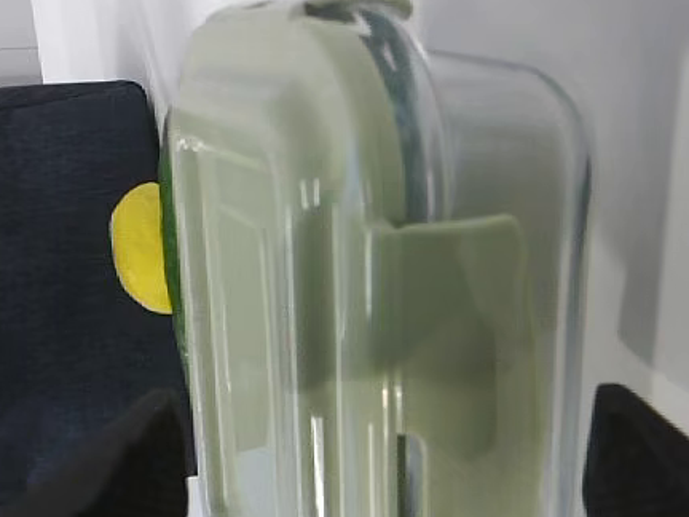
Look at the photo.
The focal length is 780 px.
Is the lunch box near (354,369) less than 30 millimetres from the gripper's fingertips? Yes
